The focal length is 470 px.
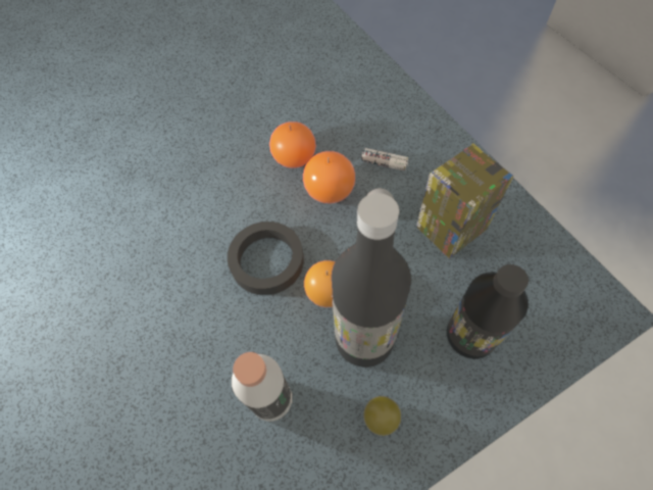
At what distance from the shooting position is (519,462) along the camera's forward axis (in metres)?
1.075

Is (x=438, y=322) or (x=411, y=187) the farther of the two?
(x=411, y=187)

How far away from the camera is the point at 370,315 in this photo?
42.8 cm

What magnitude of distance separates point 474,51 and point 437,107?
112.9cm

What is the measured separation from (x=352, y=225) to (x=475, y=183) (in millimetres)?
195

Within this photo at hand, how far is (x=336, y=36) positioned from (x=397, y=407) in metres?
0.690

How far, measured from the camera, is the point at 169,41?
907 millimetres

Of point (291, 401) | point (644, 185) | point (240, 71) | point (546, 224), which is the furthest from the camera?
point (644, 185)

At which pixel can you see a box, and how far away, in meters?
(462, 199), 0.551 meters

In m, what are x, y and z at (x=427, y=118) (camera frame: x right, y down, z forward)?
(0.168, -0.211, 0.785)

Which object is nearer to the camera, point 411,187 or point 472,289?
point 472,289

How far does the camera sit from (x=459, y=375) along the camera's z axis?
1.899ft

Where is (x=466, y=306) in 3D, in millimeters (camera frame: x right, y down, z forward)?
(151, 66, 504)

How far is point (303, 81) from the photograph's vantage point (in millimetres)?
840

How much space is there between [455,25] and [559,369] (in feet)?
5.306

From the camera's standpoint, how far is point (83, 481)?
537mm

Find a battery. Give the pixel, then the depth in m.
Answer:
(385, 159), 0.723 m

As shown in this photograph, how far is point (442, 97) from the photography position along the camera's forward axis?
1.640m

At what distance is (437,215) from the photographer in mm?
616

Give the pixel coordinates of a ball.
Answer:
(382, 415)
